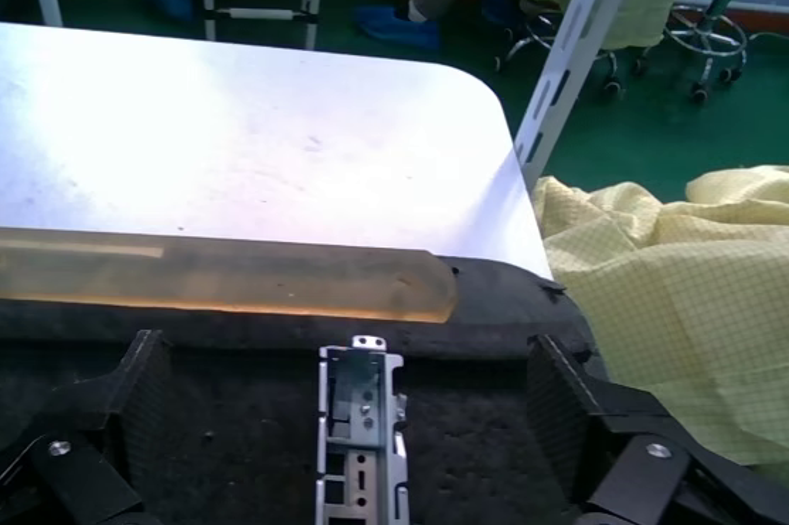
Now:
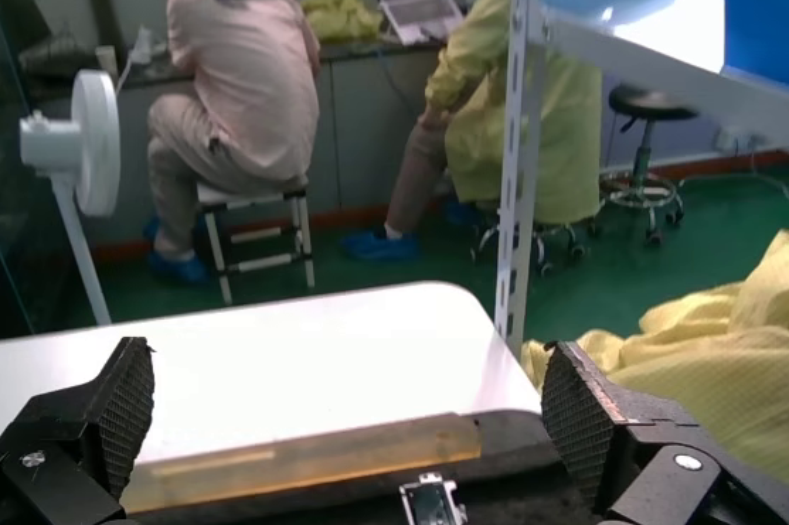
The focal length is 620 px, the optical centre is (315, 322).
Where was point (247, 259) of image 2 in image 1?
[241, 6]
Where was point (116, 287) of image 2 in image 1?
[83, 6]
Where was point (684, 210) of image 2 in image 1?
[744, 69]
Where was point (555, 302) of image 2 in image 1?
[568, 140]
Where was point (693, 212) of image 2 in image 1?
[750, 75]
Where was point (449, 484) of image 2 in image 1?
[393, 358]
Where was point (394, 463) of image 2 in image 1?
[325, 306]
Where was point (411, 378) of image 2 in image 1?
[385, 189]
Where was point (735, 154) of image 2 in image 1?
out of view
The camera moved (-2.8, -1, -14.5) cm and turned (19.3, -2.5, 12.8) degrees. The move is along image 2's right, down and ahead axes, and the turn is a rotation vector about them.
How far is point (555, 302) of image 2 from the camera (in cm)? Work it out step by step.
Match in image 1: (568, 140)
Lens distortion: small
Without the rotation = (568, 140) rotated by (-19.3, 2.5, -12.8) degrees = (563, 299)
Disparity in x = 563 − 555 = 8 px, too small to triangulate
Depth ≈ 209.4 cm
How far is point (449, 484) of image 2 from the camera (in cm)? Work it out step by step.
Match in image 1: (393, 358)
Lens distortion: small
Without the rotation = (393, 358) rotated by (-19.3, 2.5, -12.8) degrees = (459, 556)
Disparity in y = 556 − 484 = 72 px
Pixels from centre = 556 − 322 = 234 px
Depth = (focal length × move down − pixels from centre × move ahead) / disparity = (620 × (-1) − 234 × (-14.5)) / 72 = (-620 − (-3393)) / 72 = 2773 / 72 = 38.5 cm
